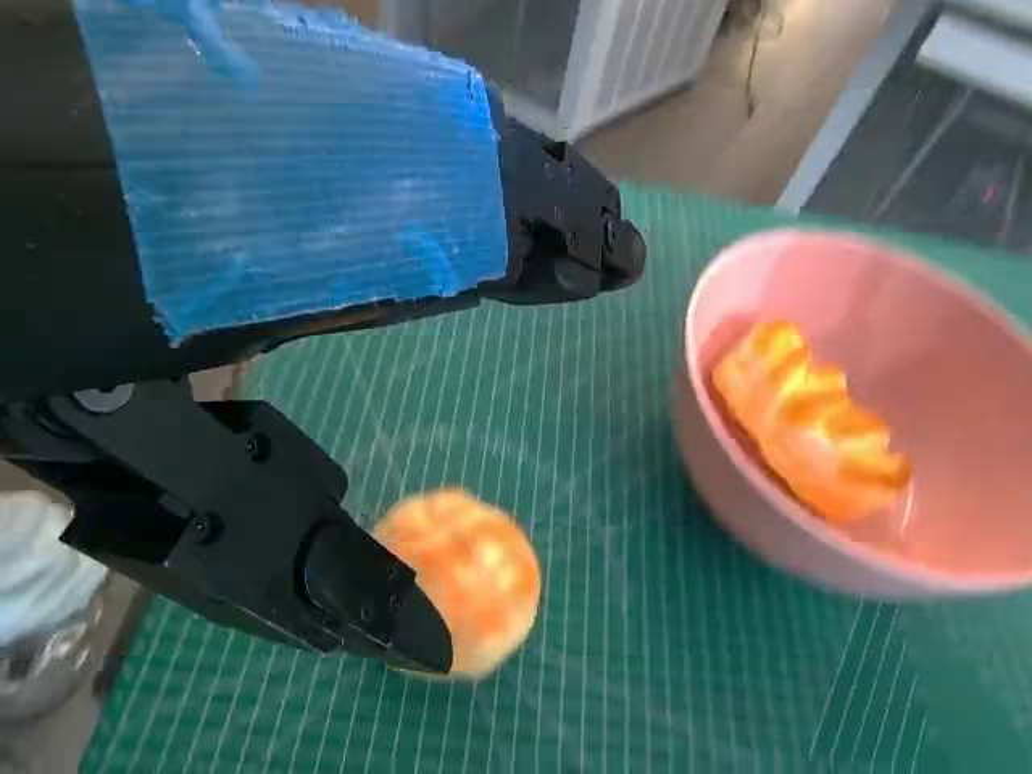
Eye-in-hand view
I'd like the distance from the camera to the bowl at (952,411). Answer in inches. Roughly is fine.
It's roughly 13 inches from the lens.

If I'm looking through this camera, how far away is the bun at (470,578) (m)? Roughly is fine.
Looks like 0.25 meters.

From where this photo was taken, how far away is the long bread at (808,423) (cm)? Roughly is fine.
About 30 centimeters.

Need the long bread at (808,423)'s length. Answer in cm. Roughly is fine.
Estimated 10 centimeters.

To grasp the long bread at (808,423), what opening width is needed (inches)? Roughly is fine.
Looks like 2 inches.

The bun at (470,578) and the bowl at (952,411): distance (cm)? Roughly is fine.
approx 27 centimeters

